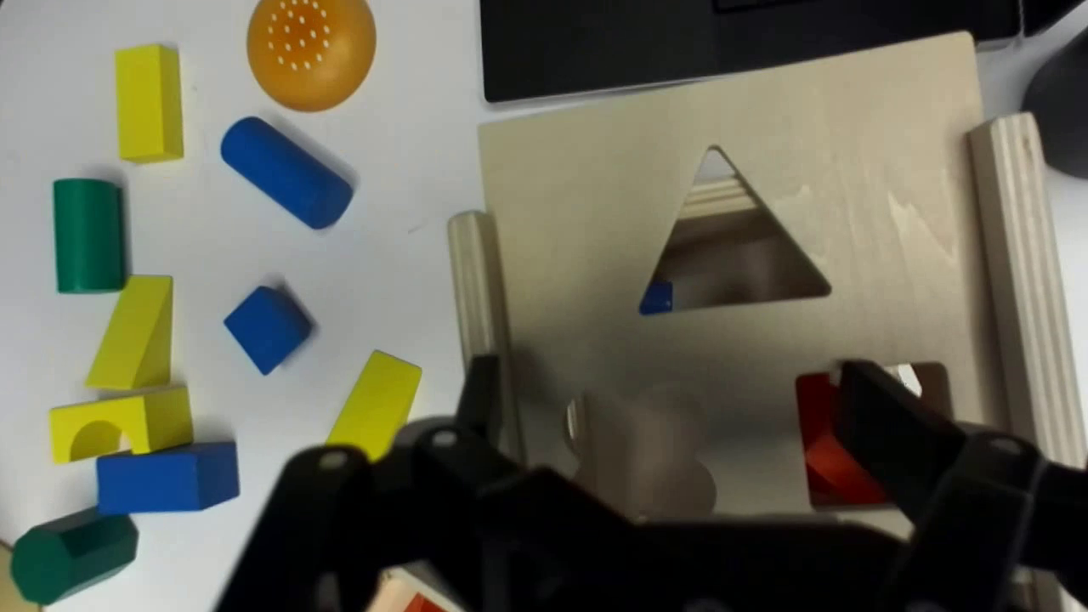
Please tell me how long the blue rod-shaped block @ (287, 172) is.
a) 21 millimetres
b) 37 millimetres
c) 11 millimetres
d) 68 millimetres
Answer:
d) 68 millimetres
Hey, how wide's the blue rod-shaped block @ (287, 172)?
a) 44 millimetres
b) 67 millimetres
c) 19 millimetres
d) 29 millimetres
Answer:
d) 29 millimetres
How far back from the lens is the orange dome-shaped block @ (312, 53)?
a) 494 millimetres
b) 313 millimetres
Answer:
b) 313 millimetres
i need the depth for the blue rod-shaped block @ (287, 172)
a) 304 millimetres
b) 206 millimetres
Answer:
a) 304 millimetres
